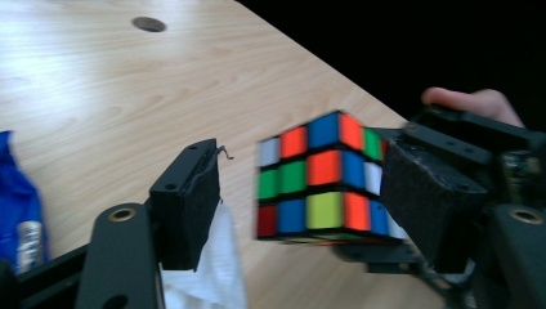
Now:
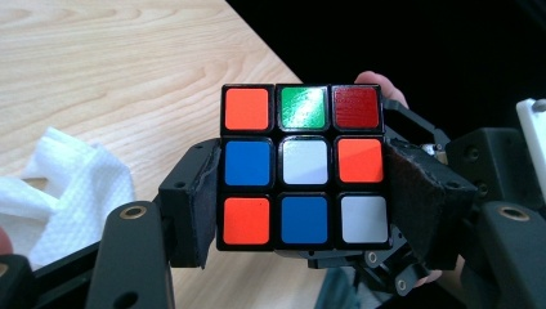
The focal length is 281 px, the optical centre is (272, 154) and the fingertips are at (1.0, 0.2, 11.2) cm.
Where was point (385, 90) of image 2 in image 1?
[454, 103]
